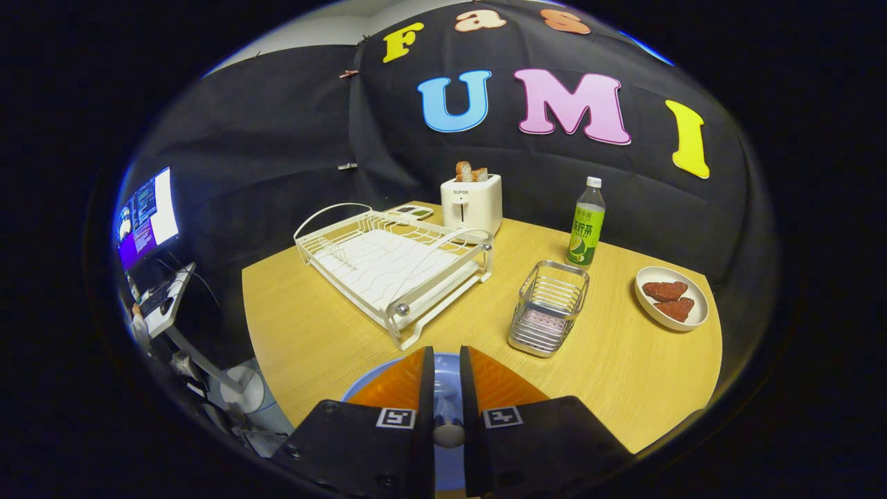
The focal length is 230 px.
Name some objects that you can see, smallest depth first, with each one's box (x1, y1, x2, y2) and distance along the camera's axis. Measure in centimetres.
green bottle: [565, 177, 605, 269], 35.1 cm
metal wire basket: [509, 261, 589, 358], 35.2 cm
white dish rack: [293, 203, 493, 351], 42.9 cm
white toaster: [441, 175, 502, 234], 47.5 cm
bread slice: [456, 161, 472, 182], 52.2 cm
blue letter U: [417, 70, 491, 132], 68.3 cm

